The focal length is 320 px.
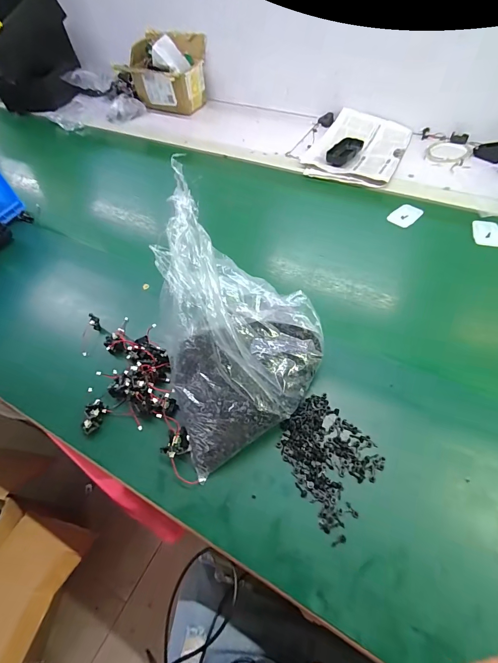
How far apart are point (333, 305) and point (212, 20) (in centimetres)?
99.1

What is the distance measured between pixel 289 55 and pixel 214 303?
2.987 ft

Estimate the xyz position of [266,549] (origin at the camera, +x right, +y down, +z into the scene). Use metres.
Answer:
(0.018, 0.228, 0.340)

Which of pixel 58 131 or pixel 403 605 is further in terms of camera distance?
pixel 58 131

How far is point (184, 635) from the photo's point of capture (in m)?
0.415

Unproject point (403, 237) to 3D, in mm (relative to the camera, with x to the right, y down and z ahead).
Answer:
(290, -178, 611)

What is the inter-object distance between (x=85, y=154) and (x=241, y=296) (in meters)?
1.058

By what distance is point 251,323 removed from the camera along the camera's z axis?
41.1 centimetres

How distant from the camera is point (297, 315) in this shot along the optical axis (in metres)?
0.417

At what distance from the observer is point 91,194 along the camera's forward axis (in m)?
1.208

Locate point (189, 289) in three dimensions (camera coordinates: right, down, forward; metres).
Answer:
(-0.061, -0.043, 0.332)

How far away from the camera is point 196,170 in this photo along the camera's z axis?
2.585 feet

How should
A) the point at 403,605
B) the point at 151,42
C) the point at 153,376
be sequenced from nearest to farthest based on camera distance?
the point at 403,605, the point at 153,376, the point at 151,42

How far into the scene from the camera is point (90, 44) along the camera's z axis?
1034 millimetres

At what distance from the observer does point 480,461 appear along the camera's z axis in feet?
1.180

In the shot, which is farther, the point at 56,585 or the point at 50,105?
the point at 50,105

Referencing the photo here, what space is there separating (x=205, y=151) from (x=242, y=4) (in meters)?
0.434

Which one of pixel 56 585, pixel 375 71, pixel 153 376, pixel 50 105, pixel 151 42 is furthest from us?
pixel 50 105

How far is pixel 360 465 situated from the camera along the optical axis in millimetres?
371

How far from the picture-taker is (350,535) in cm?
33.6

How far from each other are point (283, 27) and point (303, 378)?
3.183 ft

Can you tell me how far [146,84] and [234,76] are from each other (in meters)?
0.267

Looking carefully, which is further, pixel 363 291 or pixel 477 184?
pixel 477 184
